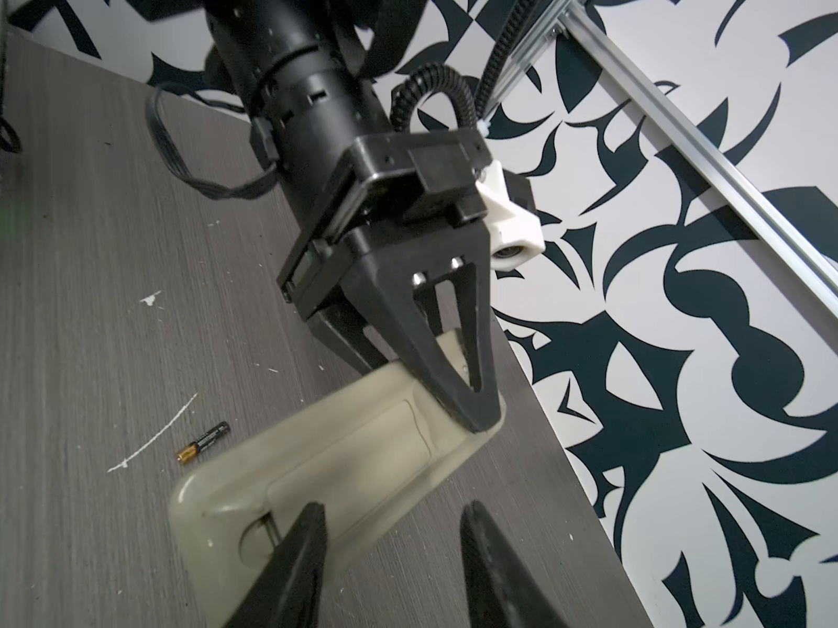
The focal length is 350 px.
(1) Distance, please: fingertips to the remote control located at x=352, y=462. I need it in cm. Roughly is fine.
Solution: It's 3 centimetres.
